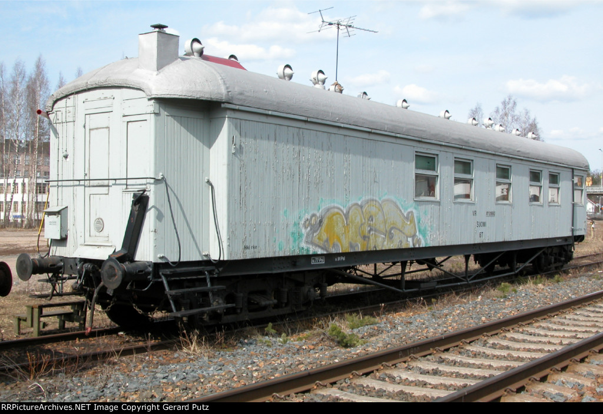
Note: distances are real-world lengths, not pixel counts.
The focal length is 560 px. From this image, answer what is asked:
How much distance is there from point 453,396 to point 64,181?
5.85m

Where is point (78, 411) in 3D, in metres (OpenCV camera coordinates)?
(-1.76, 1.62, 4.45)

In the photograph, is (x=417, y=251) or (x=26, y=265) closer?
(x=26, y=265)

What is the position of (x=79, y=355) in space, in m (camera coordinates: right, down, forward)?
(-2.48, 1.67, 6.29)

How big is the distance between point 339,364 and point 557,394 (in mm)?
2088

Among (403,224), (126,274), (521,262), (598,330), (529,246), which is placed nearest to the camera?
(126,274)

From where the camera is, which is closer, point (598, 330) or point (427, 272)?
point (598, 330)

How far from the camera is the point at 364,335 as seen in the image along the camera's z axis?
783 centimetres

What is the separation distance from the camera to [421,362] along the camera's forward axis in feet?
21.1

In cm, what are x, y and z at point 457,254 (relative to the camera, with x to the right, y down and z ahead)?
(318, 97, 1143)

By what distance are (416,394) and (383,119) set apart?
5.38 metres

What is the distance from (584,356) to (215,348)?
438 centimetres

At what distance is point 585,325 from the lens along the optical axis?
8.56 meters

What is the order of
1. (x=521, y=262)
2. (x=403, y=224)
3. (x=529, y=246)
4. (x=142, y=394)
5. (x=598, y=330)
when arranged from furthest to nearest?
(x=521, y=262), (x=529, y=246), (x=403, y=224), (x=598, y=330), (x=142, y=394)

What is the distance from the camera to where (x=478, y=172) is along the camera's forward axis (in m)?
11.7

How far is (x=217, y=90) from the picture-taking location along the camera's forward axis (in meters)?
7.03

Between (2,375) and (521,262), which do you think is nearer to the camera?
(2,375)

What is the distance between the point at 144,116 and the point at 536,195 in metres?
10.4

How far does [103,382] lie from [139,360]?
1.00m

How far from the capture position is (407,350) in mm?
6551

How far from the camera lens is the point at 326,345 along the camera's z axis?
24.1ft

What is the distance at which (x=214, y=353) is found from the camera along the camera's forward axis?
675cm

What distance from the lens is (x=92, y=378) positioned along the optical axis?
5590 mm
